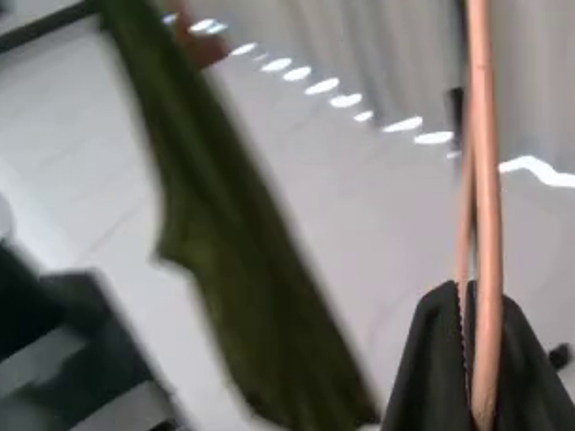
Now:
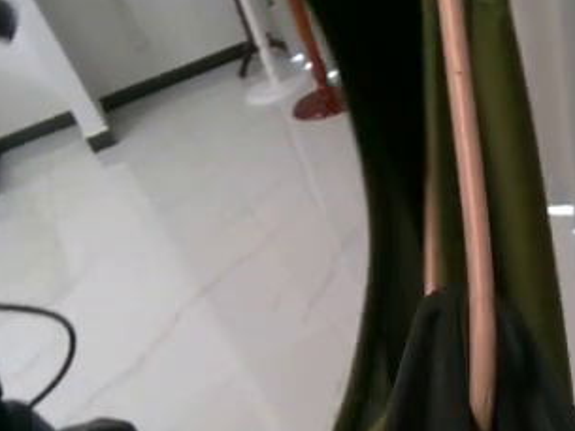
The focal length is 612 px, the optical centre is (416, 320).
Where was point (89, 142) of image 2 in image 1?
out of view
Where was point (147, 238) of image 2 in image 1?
[24, 200]
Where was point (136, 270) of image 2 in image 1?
[18, 232]
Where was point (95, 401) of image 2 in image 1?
out of view
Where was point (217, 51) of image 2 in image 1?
[69, 5]
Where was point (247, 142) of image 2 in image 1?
[118, 96]
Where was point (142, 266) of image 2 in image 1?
[23, 228]
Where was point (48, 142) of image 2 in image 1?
out of view
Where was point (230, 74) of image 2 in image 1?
[87, 29]
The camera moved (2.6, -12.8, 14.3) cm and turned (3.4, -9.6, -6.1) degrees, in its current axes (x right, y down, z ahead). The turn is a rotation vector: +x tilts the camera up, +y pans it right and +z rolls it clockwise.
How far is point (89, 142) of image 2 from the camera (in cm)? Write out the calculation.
Same point in image 1: out of view, so can't triangulate
Depth by eye ~ 355.6 cm
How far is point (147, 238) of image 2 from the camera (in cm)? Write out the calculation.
Same point in image 1: (24, 200)
Lens distortion: too large to triangulate
Depth by eye ~ 253.4 cm
